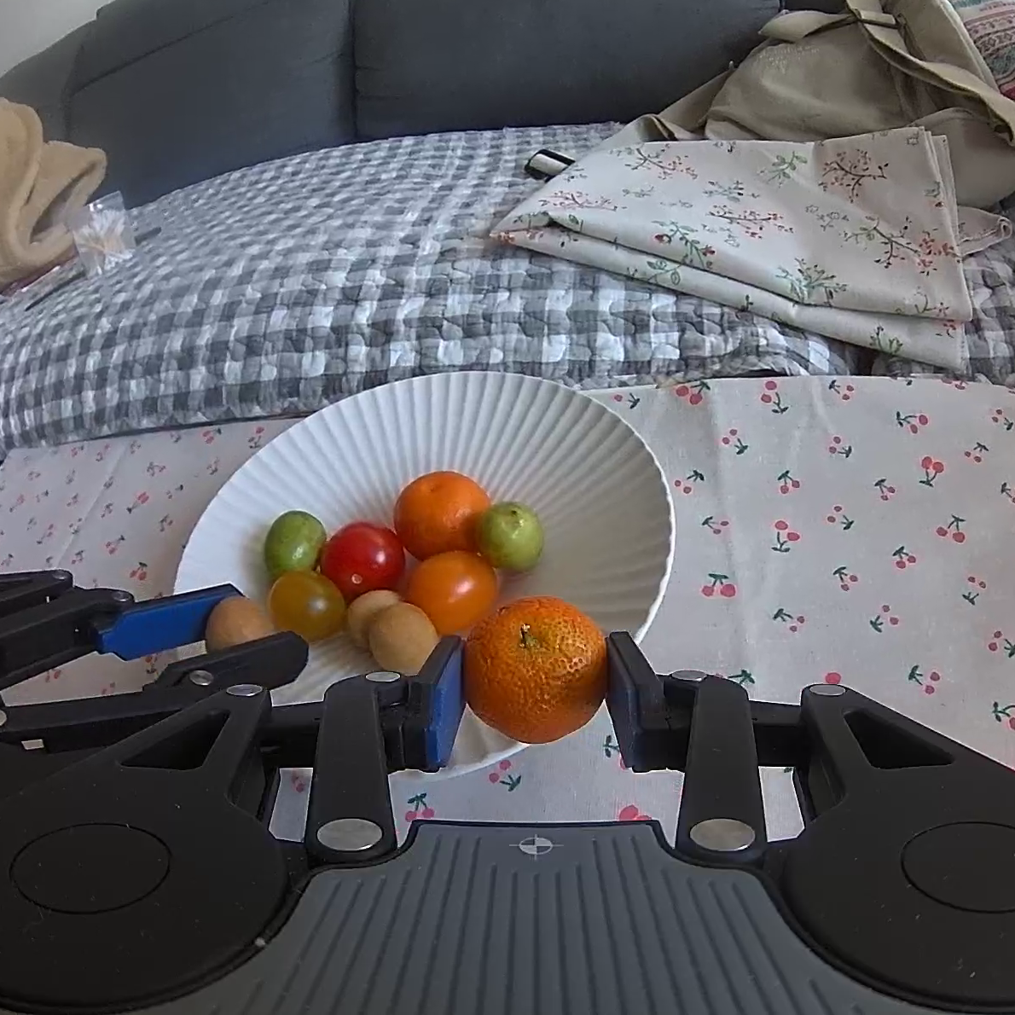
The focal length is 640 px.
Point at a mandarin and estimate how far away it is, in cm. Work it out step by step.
Location: (534, 666)
Edges: (535, 597), (535, 742)
Apparent span = 742 - 597 = 145 px
Physical span ≈ 3.1 cm
Distance from the camera = focal length * physical span / apparent span = 640 * 3.1 / 145 = 13.7 cm
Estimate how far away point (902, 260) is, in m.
0.34
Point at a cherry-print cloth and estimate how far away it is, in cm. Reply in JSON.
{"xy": [922, 543], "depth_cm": 25.2}
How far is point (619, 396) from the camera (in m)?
0.34
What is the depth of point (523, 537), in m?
0.25
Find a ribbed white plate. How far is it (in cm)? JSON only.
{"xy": [538, 443], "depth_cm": 30.1}
